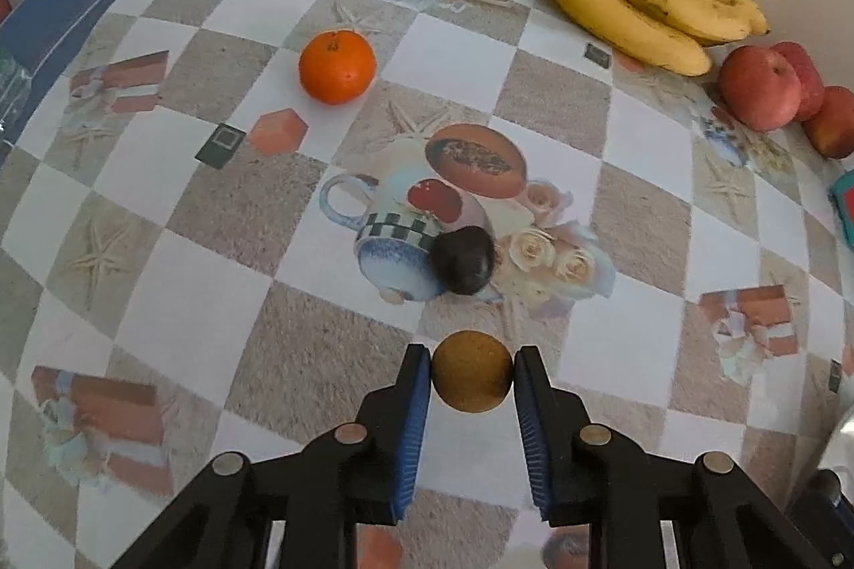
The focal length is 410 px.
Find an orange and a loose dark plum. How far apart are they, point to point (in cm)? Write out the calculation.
Orange: pixel (335, 67), depth ≈ 17.5 cm
Loose dark plum: pixel (462, 261), depth ≈ 16.6 cm
Offset across the image ≈ 11.0 cm
Depth offset = 17.5 - 16.6 = 0.9 cm
Total distance = √(offset across the image² + depth offset²) = √(11.0² + 0.9²) = 11.0 cm
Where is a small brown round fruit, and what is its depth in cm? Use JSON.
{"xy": [472, 373], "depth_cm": 11.1}
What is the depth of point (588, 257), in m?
0.20
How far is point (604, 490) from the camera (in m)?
0.06
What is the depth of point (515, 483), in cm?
15.5
